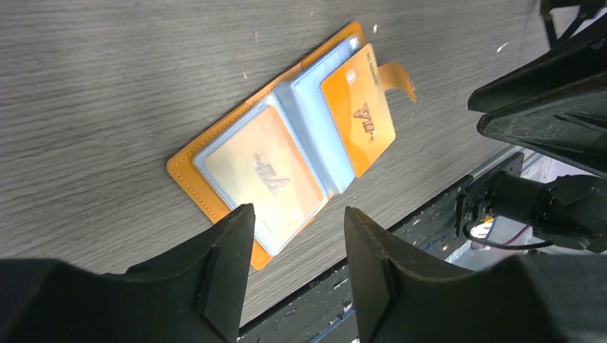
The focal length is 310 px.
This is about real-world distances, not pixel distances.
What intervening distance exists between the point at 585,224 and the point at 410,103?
0.263m

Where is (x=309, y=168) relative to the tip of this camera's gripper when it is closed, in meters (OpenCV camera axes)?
(0.007, -0.021, 0.065)

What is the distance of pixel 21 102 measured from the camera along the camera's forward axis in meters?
0.122

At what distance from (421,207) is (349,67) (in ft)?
0.714

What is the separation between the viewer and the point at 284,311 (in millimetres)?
253

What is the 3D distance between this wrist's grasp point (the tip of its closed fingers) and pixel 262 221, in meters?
0.060

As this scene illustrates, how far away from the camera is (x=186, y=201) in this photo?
6.91 inches

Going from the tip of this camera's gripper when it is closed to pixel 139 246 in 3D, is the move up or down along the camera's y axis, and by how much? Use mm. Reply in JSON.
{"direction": "down", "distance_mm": 22}

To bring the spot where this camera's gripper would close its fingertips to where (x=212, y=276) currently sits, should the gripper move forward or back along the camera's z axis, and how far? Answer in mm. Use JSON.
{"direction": "back", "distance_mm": 71}

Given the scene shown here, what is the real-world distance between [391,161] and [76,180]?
24.0 cm

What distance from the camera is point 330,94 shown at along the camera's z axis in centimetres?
20.4

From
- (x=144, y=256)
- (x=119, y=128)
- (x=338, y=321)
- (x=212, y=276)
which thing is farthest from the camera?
(x=338, y=321)

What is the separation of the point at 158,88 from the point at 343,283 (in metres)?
0.233

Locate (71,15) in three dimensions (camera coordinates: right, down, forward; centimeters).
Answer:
(-9.4, -6.4, 12.4)

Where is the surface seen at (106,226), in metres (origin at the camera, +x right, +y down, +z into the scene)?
(-0.098, 0.027, 0.153)

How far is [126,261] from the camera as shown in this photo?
164mm

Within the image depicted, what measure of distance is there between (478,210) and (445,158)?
12.5 cm

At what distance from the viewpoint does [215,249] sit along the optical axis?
0.284ft

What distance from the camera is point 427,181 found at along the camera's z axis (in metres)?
0.345

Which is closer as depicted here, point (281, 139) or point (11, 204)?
point (11, 204)

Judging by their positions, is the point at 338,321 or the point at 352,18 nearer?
the point at 352,18

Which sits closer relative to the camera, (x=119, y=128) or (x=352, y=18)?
(x=119, y=128)

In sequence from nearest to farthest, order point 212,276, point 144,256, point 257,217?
1. point 212,276
2. point 144,256
3. point 257,217

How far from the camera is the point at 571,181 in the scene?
0.382 m

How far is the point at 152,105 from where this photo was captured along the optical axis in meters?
0.151

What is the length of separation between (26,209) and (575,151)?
280 millimetres

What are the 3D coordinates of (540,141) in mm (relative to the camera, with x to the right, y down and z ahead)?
(135, -17, 174)
